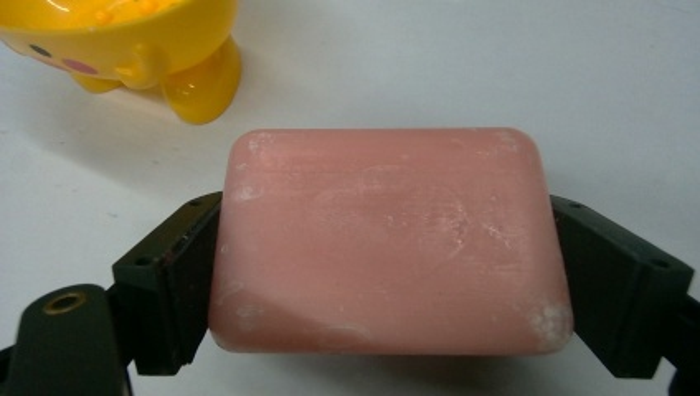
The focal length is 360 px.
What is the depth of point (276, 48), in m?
0.166
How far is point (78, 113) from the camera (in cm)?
16.9
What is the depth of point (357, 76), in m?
0.153
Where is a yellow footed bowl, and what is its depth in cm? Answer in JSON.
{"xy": [142, 45], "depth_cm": 10.9}
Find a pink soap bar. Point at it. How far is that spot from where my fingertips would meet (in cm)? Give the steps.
Where the fingertips would meet: at (377, 218), depth ≈ 11.2 cm
Pink soap bar: at (390, 254), depth ≈ 7.1 cm
Forward = object depth − fingertip depth = 7.1 − 11.2 = -4.1 cm
Right of the fingertips ≈ -0.1 cm
Down from the fingertips ≈ 0.5 cm
Distance = √(forward² + right² + down²) = √((-4.1)² + (-0.1)² + 0.5²) = 4.1 cm
